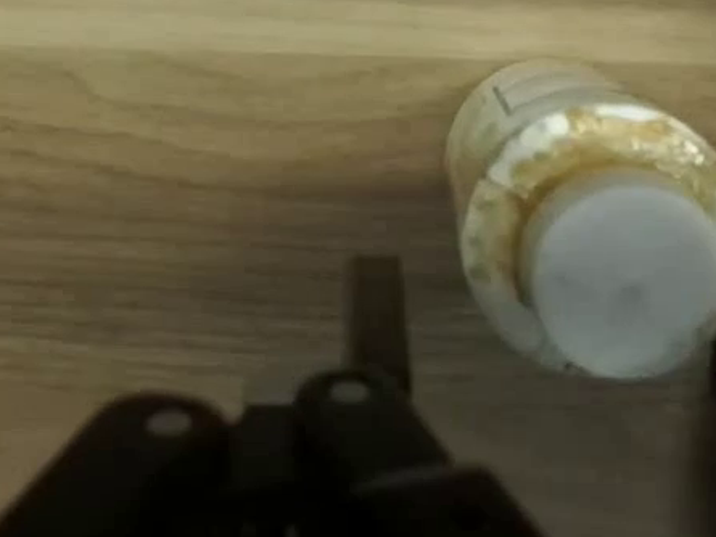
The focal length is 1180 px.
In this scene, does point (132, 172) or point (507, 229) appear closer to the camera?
point (507, 229)

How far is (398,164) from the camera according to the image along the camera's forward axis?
24.7 centimetres

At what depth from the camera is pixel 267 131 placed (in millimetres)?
246

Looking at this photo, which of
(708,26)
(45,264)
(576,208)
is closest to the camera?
(576,208)

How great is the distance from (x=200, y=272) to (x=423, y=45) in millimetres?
68

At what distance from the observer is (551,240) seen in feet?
0.496

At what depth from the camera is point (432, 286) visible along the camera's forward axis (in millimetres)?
254

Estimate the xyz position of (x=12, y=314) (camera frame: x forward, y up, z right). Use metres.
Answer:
(0.260, -0.010, -0.076)

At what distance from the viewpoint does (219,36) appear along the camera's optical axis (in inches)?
9.50

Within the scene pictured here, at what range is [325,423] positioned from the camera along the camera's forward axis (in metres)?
0.120

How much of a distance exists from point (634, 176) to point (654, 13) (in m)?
0.096

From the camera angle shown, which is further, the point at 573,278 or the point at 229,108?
the point at 229,108

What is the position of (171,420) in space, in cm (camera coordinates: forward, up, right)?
(11.8, -1.5, -1.8)

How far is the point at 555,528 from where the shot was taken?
0.268 metres

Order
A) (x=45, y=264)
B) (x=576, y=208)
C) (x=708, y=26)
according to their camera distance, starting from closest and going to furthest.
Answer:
(x=576, y=208) → (x=708, y=26) → (x=45, y=264)

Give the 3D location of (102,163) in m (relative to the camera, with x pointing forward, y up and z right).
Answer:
(0.250, 0.023, -0.054)

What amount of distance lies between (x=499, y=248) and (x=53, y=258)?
0.125m

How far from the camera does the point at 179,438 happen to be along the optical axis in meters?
0.116

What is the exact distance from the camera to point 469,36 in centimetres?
23.9

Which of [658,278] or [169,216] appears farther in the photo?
[169,216]

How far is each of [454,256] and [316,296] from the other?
3.1cm
